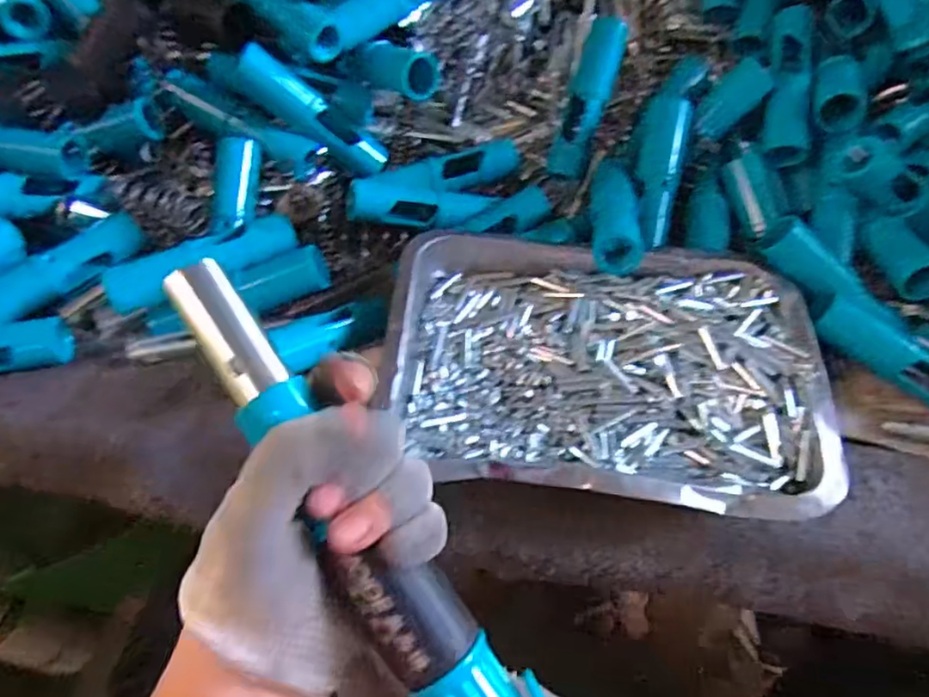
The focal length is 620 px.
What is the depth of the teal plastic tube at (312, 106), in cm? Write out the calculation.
Edges: (238, 56), (381, 170)
Actual span ≈ 13.1 cm
Span in the image = √((381 - 238)² + (170 - 56)²) = 183 px
Depth = focal length · actual span / span in the image = 620 · 13.1 / 183 = 44.4 cm
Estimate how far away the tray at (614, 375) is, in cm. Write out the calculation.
Edges: (384, 349), (834, 402)
Actual span ≈ 27.5 cm
Span in the image = √((834 - 384)² + (402 - 349)²) = 453 px
Depth = focal length · actual span / span in the image = 620 · 27.5 / 453 = 37.6 cm
